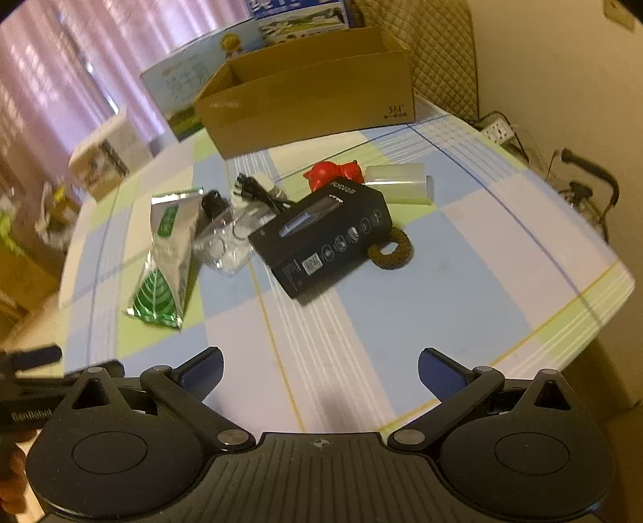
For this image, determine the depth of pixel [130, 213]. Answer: 48.7 cm.
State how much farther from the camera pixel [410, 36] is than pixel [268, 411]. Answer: 35.5 cm.
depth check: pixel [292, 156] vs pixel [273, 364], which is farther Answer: Pixel [292, 156].
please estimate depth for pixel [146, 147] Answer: 55.0 cm.
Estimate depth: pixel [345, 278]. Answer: 29.9 cm.
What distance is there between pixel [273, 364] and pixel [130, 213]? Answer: 44.2 cm.
